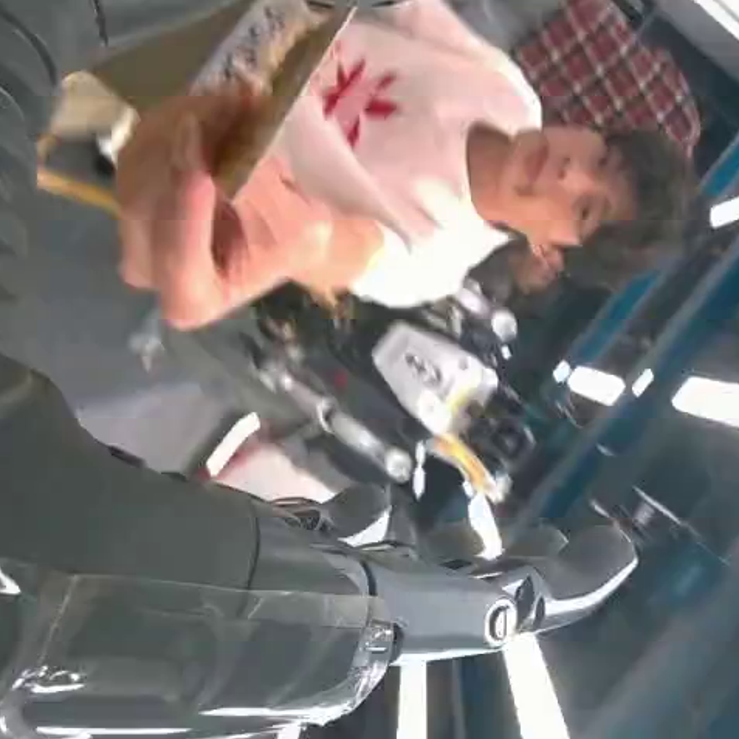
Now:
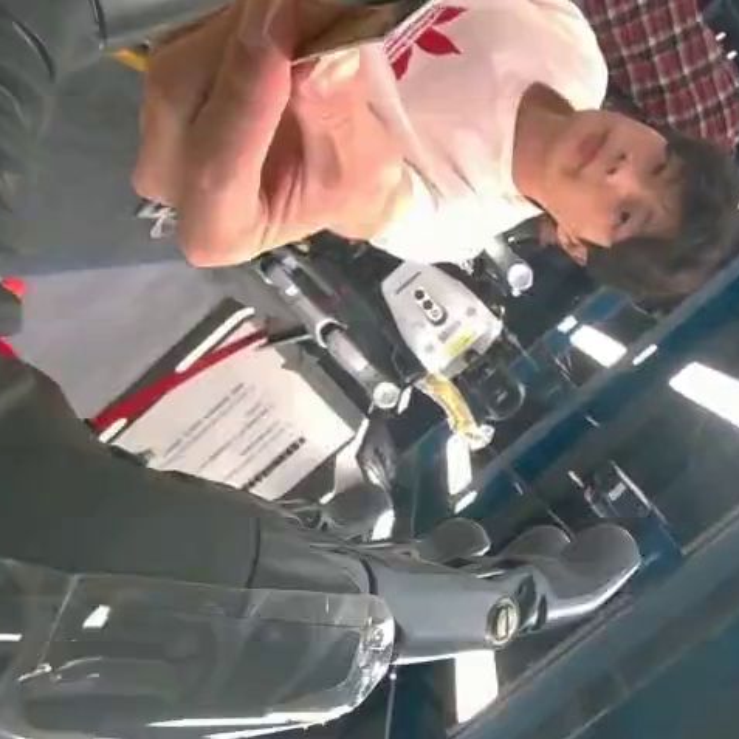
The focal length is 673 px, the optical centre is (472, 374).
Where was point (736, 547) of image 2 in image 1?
out of view
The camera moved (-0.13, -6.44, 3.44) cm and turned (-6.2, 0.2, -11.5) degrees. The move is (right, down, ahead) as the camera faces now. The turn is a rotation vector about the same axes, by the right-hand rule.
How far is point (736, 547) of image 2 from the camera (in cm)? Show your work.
Same point in image 1: out of view, so can't triangulate
Depth by eye ≈ 227.9 cm
